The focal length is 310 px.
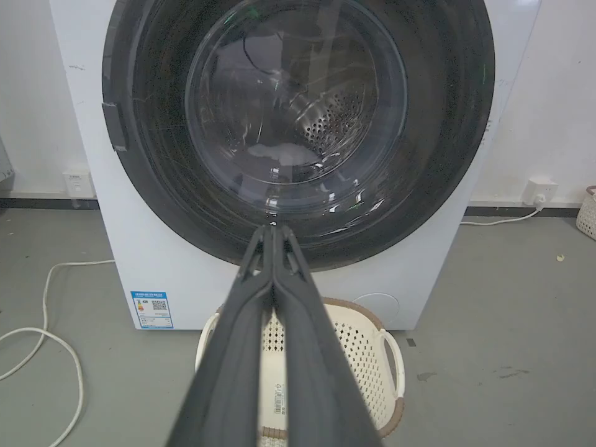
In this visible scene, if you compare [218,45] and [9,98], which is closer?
[218,45]

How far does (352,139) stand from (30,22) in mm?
986

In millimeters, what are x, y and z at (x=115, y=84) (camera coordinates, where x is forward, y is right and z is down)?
(353, -225, -172)

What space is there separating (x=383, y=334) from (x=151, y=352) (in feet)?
1.542

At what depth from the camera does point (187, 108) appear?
41.3 cm

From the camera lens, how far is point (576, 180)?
1.174 metres

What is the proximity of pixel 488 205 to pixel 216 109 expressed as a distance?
1.123 m

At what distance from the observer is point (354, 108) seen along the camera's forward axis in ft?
1.465

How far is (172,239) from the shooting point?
0.514 m

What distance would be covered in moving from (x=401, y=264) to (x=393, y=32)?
385 mm

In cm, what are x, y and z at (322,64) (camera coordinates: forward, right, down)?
(41.1, 3.4, -21.8)

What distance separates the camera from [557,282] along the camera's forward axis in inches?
35.81

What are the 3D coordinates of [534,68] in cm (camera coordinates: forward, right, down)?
(93.9, 73.6, -48.1)

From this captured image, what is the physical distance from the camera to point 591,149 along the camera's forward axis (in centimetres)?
110.6

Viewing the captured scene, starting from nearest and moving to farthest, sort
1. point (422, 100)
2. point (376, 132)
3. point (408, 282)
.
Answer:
1. point (422, 100)
2. point (376, 132)
3. point (408, 282)

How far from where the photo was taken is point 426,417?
56.9cm

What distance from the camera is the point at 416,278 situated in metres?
0.606

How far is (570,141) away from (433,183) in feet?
3.374

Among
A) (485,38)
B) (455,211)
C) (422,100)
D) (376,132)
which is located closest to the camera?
(485,38)

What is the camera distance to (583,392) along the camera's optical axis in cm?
62.4

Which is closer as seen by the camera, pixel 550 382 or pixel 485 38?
pixel 485 38

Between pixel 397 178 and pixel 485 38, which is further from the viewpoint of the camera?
pixel 397 178

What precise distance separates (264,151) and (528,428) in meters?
0.687
